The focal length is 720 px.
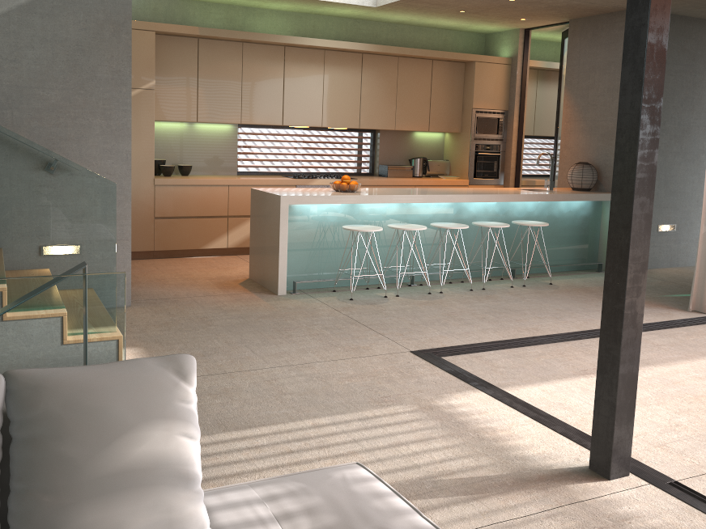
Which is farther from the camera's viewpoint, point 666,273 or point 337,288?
point 666,273

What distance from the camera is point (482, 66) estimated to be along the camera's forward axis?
9.44m

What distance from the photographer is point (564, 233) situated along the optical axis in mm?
8094

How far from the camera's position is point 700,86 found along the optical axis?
8.44m

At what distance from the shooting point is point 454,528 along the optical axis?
2.78 metres

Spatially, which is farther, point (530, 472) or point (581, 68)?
point (581, 68)

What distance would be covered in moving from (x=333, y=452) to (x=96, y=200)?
7.07 feet

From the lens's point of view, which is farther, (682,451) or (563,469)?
(682,451)

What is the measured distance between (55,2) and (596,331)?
4.83 meters

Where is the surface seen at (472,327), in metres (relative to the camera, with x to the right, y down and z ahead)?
(0.93, 0.49, 5.63)

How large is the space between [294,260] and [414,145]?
390 centimetres

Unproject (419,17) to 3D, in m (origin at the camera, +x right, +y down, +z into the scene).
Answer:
(0.84, -3.11, 8.84)

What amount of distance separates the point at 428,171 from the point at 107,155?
5184 millimetres

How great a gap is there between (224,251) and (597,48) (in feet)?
16.3

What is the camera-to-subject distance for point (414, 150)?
9.90m

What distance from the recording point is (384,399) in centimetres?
404

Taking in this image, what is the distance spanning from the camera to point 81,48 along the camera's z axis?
5316 millimetres

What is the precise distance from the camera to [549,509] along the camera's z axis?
2.95m

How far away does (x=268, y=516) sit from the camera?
6.76ft

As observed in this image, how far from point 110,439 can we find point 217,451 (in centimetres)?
163

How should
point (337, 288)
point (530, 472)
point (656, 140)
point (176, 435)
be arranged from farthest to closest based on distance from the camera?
point (337, 288) > point (530, 472) > point (656, 140) > point (176, 435)

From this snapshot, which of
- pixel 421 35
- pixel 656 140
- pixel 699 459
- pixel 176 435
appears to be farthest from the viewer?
pixel 421 35

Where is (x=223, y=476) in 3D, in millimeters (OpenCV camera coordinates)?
(-549, 900, 3093)
